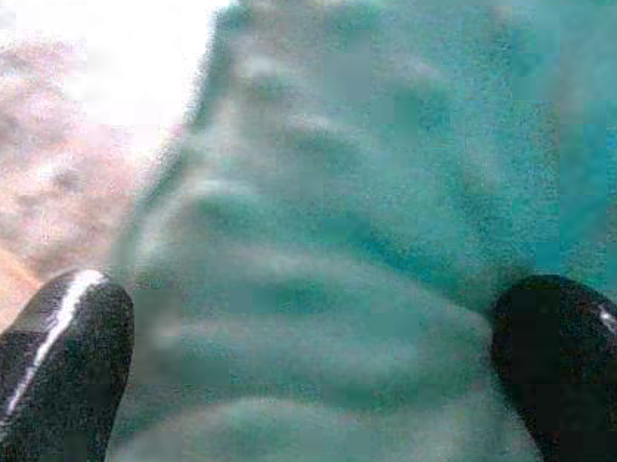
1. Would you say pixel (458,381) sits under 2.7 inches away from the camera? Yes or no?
No
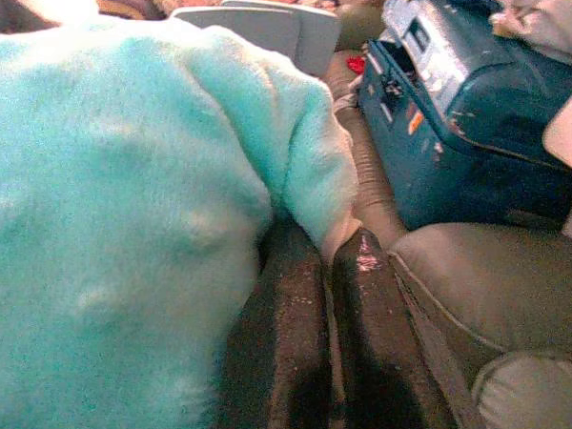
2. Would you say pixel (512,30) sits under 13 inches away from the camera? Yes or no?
No
